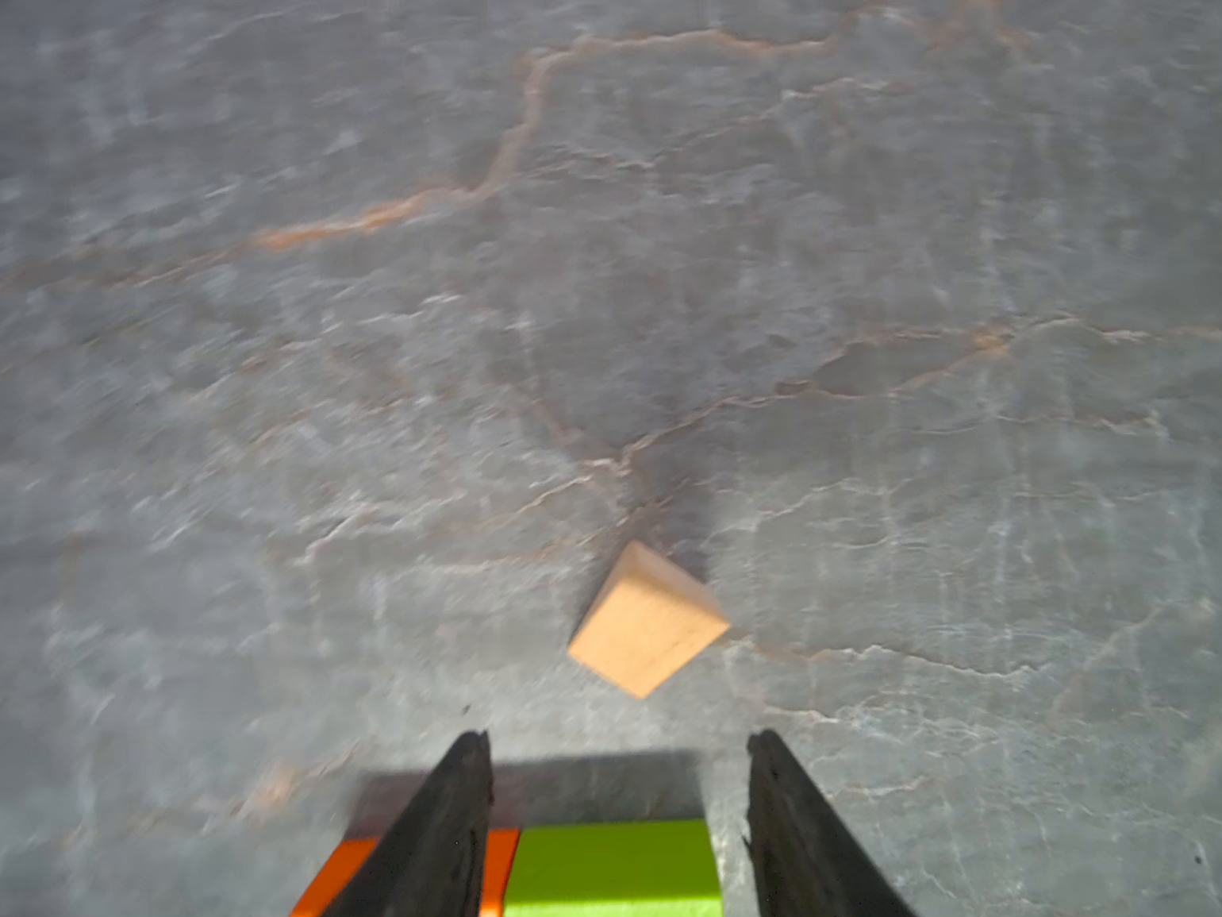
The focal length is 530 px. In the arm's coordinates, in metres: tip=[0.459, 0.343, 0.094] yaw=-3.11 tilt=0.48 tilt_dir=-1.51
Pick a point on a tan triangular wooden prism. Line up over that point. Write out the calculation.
Tan triangular wooden prism: at (654, 620)
Where the gripper would land: (617, 651)
Offset right in the image ≈ 0.010 m
Offset up in the image ≈ 0.010 m
Image right, in the arm's axes = (cos(yaw), sin(yaw)) = (cos(-3.11), sin(-3.11)) = (-1.000, -0.032)
Image up, in the arm's axes = (-sin(yaw), cos(yaw)) = (0.032, -1.000)
Move = offset right · image right + offset up · image up = 0.010 · (-1.000, -0.032) + 0.010 · (0.032, -1.000) = (-0.010, -0.010) m
Target = tip + move = (0.459, 0.343) + (-0.010, -0.010) = (0.449, 0.333) m
Distance to move = √((-0.010)² + (-0.010)²) = 0.014 m
Lined up before the move (within 0.02 m)? 0.014 < 0.02, so yes
